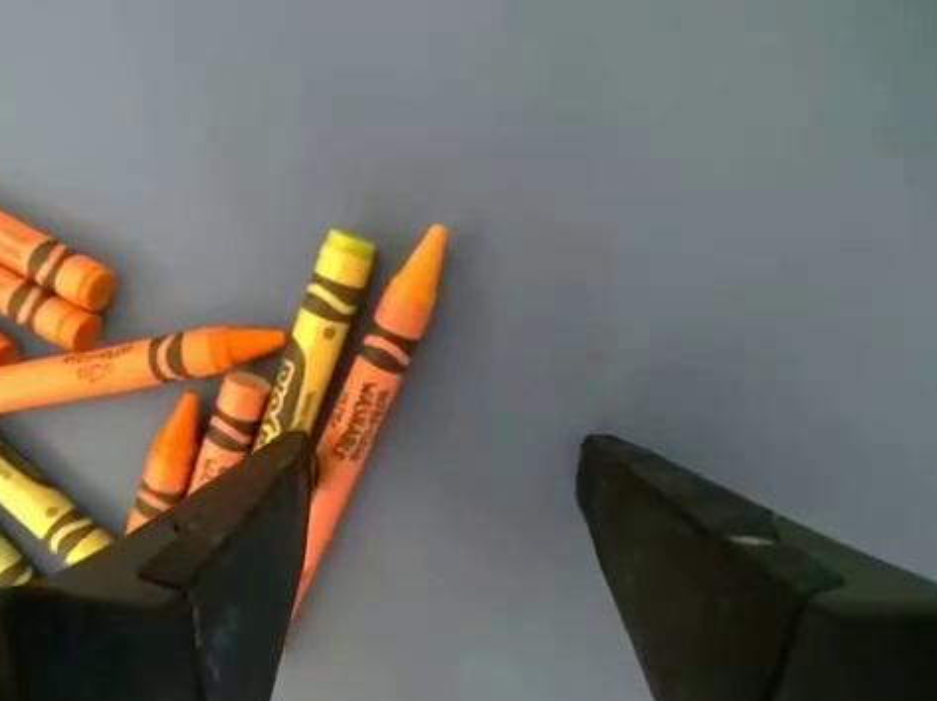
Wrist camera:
(1) How far is the orange crayon at (x=379, y=377) from where the picture was taken, in meters? Round it. Digits only.
Solution: 0.10
(2) My camera shows the orange crayon at (x=379, y=377); should I move up or down in this frame to point straight at it?
Solution: up
(3) Should you shift left or right to be lined up with the orange crayon at (x=379, y=377)?
Solution: left
